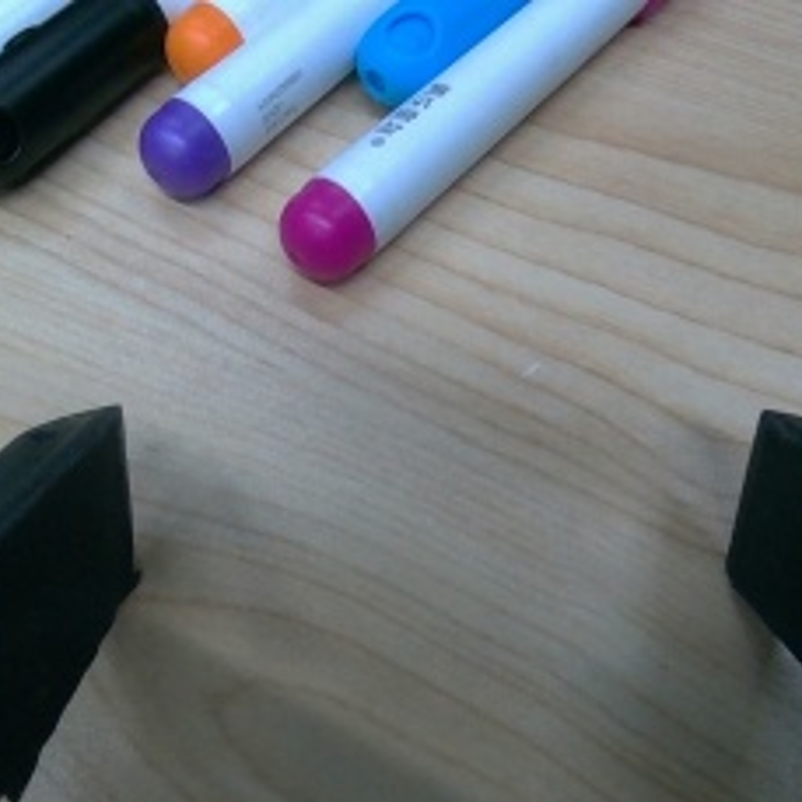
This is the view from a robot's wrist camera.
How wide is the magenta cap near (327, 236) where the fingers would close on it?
Around 1.5 cm
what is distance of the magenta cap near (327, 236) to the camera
Around 11.4 cm
